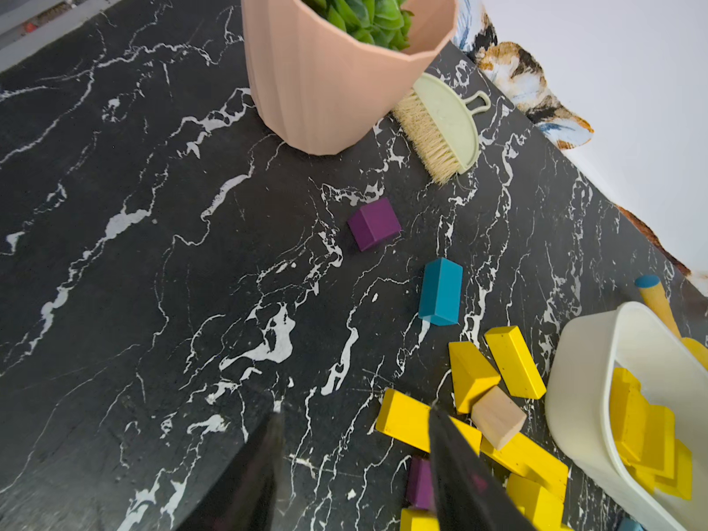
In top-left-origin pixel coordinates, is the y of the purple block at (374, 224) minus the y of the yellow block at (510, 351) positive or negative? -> negative
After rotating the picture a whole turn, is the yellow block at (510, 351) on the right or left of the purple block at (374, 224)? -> right
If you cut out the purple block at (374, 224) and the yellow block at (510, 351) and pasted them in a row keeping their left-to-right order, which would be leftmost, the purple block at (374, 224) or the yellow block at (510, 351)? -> the purple block
